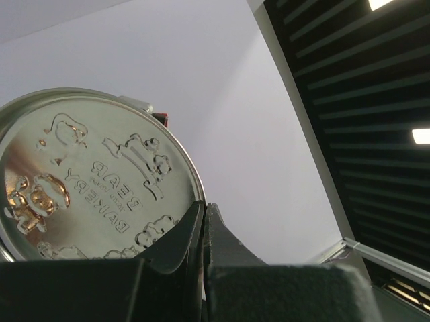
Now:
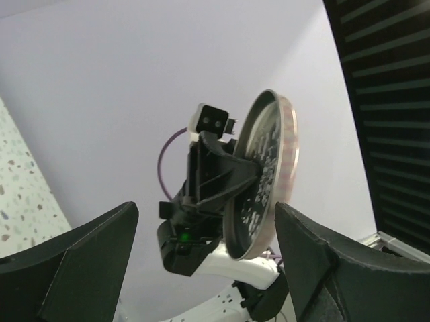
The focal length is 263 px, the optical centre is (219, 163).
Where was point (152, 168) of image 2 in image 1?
hidden
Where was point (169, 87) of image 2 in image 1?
hidden
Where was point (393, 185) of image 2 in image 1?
[360, 187]
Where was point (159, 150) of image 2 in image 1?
hidden
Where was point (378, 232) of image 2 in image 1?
[344, 238]
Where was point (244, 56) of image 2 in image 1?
[190, 84]
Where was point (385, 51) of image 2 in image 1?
[333, 63]
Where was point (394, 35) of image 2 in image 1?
[338, 49]
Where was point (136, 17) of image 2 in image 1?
[76, 55]
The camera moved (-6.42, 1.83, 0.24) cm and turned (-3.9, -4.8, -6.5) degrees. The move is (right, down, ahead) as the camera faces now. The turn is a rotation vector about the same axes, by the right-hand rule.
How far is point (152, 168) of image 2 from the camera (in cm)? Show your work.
Same point in image 1: hidden, so can't triangulate
Depth: about 76.1 cm
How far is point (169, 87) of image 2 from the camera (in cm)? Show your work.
Same point in image 1: hidden, so can't triangulate
Depth: about 73.7 cm
